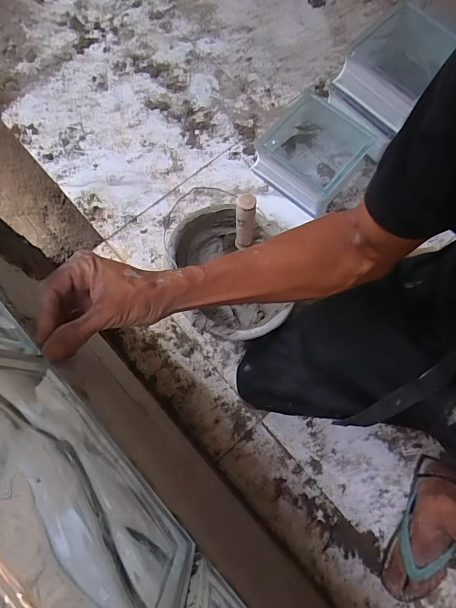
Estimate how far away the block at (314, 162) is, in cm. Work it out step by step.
Edges: (341, 111), (279, 193)
Actual size ≈ 22.4 cm
Size in the image = sqrt((341 - 279)^2 + (193 - 111)^2) = 103 px
Focal length ≈ 380 px
Depth = focal length * actual size / size in the image = 380 * 22.4 / 103 = 82.6 cm
